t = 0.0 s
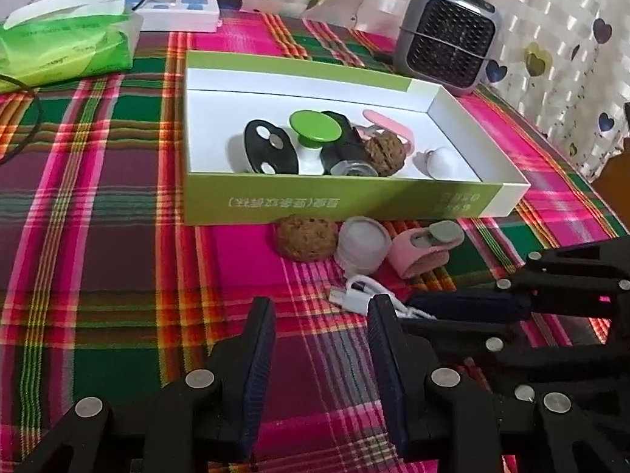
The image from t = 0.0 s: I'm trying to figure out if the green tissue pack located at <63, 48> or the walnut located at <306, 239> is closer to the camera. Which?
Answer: The walnut
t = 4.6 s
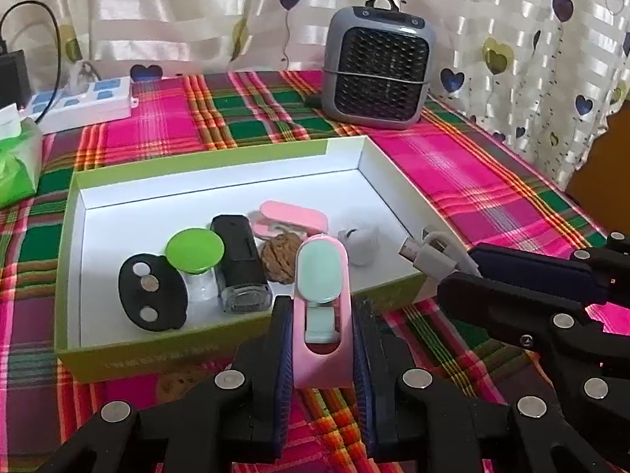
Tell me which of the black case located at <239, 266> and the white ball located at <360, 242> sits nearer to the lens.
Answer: The black case
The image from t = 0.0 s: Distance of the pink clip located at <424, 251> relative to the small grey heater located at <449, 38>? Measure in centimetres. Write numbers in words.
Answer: Thirty-two centimetres
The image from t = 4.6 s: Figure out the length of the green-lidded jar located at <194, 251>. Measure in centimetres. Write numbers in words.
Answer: Four centimetres
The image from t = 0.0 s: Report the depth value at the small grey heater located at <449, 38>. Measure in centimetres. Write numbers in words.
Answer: Forty centimetres
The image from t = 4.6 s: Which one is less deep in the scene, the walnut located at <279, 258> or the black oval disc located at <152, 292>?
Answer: The black oval disc
